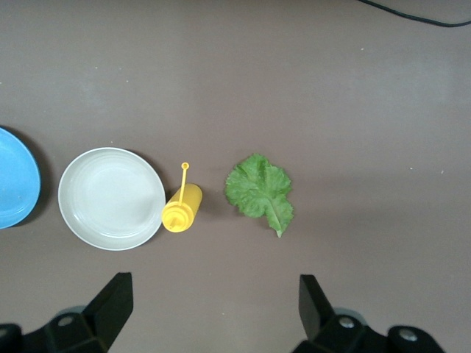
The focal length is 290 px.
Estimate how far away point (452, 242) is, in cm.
59.0
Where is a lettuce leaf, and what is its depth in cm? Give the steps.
Pixel: (257, 185)
Opposite edges: (232, 171), (293, 210)
Span in the image = √((293 − 232)² + (210 − 171)²) = 72 px
Actual span ≈ 14.3 cm
Distance from the camera = focal length × actual span ÷ span in the image = 290 × 14.3 ÷ 72 = 57.6 cm
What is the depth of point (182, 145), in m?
0.536
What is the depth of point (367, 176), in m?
0.559
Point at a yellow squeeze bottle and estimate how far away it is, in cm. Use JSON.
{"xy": [180, 209], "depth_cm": 40.6}
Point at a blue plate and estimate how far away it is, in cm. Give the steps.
Pixel: (20, 180)
Opposite edges: (20, 140), (20, 220)
Span in the image = 220 − 140 = 80 px
Actual span ≈ 15.0 cm
Distance from the camera = focal length × actual span ÷ span in the image = 290 × 15.0 ÷ 80 = 54.4 cm
